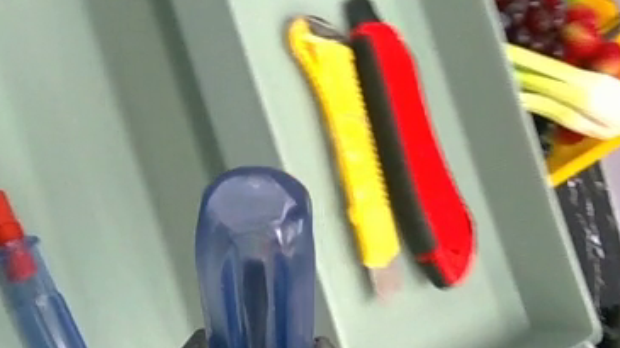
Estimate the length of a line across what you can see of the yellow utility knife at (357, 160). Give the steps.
Physical size ≈ 13.7 cm
Endpoints: (310, 17), (397, 278)
Size in the image = √((397 − 310)² + (278 − 17)²) = 275 px
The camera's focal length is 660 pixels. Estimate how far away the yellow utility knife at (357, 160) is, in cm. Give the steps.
Depth = focal length × physical size / size in the image = 660 × 13.7 / 275 = 32.9 cm
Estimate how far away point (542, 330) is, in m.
0.380
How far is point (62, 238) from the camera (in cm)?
32.0
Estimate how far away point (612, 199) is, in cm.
79.9
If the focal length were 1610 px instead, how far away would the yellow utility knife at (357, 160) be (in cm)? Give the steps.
Depth = focal length × physical size / size in the image = 1610 × 13.7 / 275 = 80.2 cm
